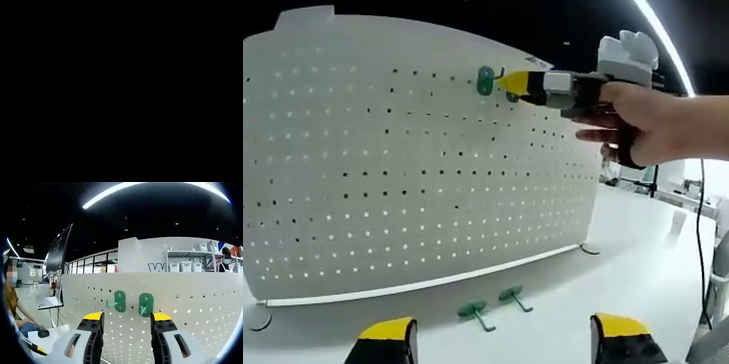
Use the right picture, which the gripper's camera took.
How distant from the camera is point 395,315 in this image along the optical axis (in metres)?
0.25

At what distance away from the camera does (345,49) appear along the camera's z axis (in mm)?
204

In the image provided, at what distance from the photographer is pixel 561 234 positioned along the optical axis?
48.3 centimetres

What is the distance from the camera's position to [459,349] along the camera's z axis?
0.692 ft

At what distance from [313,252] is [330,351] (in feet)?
0.42

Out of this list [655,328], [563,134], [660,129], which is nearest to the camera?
[660,129]

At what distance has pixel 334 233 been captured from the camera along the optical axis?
243mm

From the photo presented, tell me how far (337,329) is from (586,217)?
0.56 meters

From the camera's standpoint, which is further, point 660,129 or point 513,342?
point 513,342

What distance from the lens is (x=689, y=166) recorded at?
3.71 meters

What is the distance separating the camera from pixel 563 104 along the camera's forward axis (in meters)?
0.25

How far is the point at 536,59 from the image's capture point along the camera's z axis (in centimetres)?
279.6

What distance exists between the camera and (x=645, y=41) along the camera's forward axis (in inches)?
6.94

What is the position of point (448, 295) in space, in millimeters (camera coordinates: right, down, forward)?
(-60, 170, 316)

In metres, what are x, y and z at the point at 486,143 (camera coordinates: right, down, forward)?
(0.000, -0.057, 0.336)

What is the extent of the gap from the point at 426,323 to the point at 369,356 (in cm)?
22.1

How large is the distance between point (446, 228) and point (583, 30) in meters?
3.31

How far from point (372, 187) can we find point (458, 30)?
3.11 m

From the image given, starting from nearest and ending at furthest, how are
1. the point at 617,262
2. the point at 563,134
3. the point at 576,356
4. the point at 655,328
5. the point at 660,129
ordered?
the point at 660,129
the point at 576,356
the point at 655,328
the point at 563,134
the point at 617,262

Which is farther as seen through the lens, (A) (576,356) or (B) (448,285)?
(B) (448,285)

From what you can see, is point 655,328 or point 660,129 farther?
point 655,328

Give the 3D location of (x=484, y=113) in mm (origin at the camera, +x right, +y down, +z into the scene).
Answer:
(-3, -100, 324)

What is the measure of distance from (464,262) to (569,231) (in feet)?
0.88
